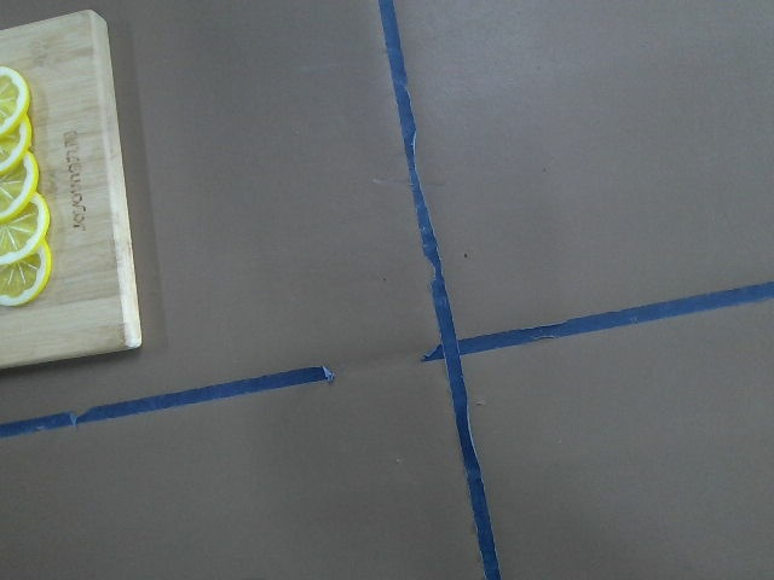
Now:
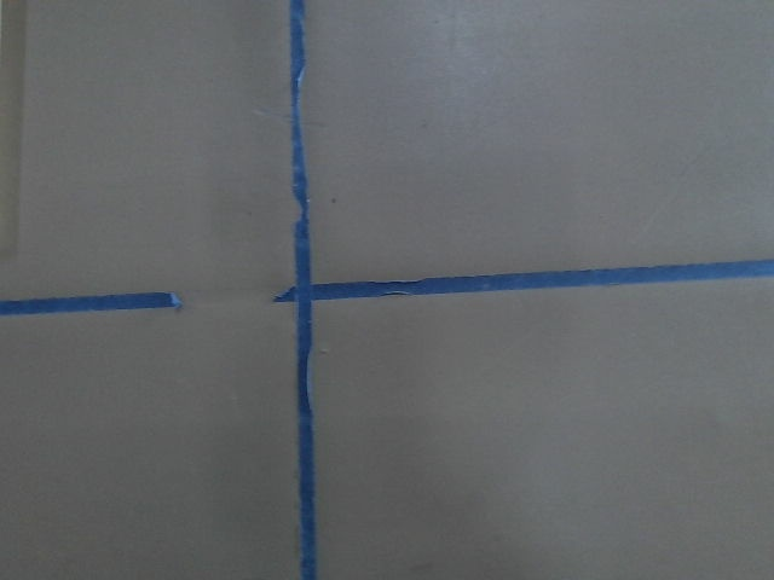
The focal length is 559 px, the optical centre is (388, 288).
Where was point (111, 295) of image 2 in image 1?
[265, 376]
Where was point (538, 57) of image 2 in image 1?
[648, 84]
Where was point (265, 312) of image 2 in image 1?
[415, 373]
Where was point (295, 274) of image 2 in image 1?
[439, 332]
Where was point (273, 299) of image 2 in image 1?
[422, 358]
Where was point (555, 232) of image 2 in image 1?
[695, 254]
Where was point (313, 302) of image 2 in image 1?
[462, 357]
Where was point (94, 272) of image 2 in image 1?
[245, 357]
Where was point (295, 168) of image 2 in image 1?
[422, 229]
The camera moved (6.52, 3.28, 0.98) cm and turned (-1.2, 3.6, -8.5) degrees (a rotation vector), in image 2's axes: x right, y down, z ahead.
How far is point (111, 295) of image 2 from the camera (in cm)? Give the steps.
Same point in image 1: (265, 376)
Lens distortion: small
Corrected for the turn = (265, 376) rotated by (1.2, -3.6, 8.5) degrees = (217, 343)
Shift in x = 217 - 111 = 106 px
Pixels from centre = 217 - 388 = -171 px
Depth = (focal length · move right - pixels from centre · move ahead) / shift = (559 · 6.52 - (-171) · 0.98) / 106 = (3644.68 - (-167.58)) / 106 = 3812.26 / 106 = 36.0 cm
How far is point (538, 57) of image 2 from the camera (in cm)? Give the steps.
Same point in image 1: (648, 84)
Lens distortion: small
Corrected for the turn = (648, 84) rotated by (1.2, -3.6, 8.5) degrees = (635, 114)
Shift in x = 635 - 538 = 97 px
Pixels from centre = 635 - 388 = 247 px
Depth = (focal length · move right - pixels from centre · move ahead) / shift = (559 · 6.52 - 247 · 0.98) / 97 = (3644.68 - 242.06) / 97 = 3402.62 / 97 = 35.1 cm
